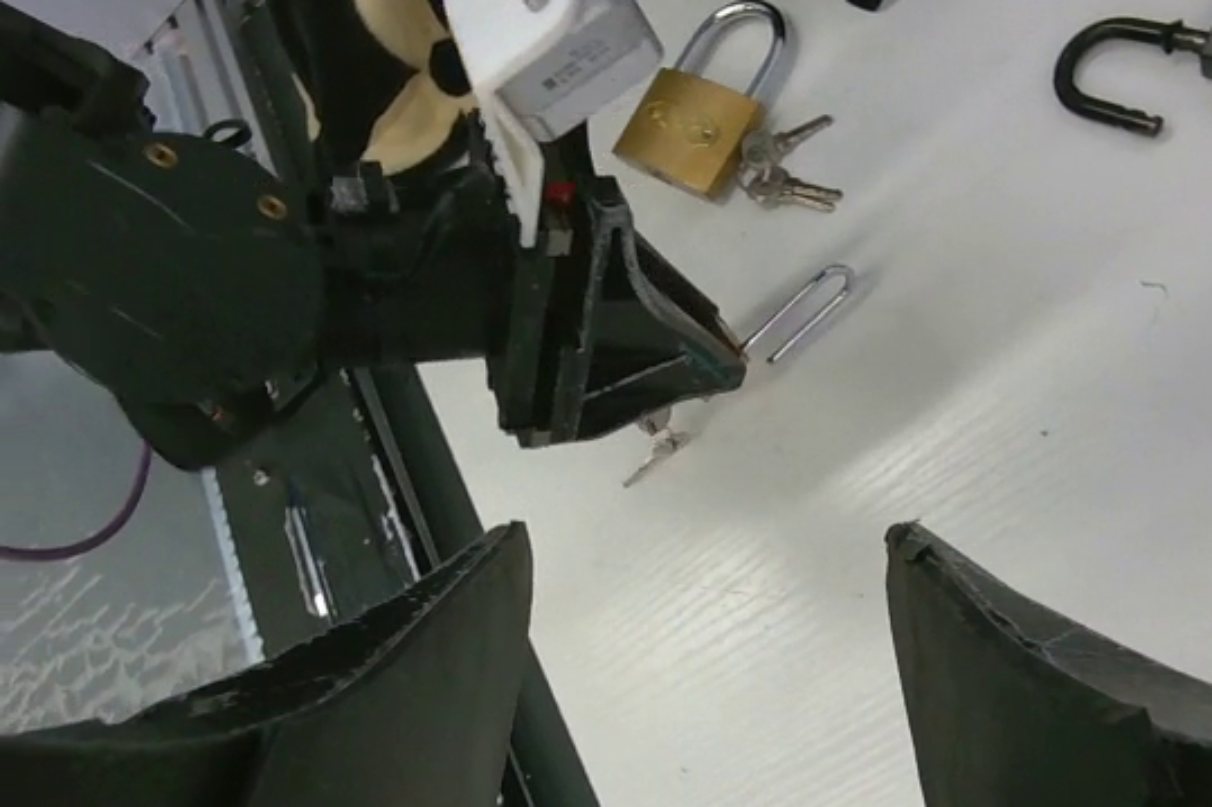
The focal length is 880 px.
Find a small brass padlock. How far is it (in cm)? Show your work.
Pixel: (691, 122)
Endpoints: (664, 181), (758, 0)
Size in pixels = √((758 − 664)² + (181 − 0)²) = 204 px
True size ≈ 10.3 cm
Depth = focal length × true size ÷ size in pixels = 880 × 10.3 ÷ 204 = 44.4 cm
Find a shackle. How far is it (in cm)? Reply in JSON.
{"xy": [736, 12], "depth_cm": 43.5}
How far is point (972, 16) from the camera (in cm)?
38.4
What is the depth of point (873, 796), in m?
0.331
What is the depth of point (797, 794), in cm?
34.3
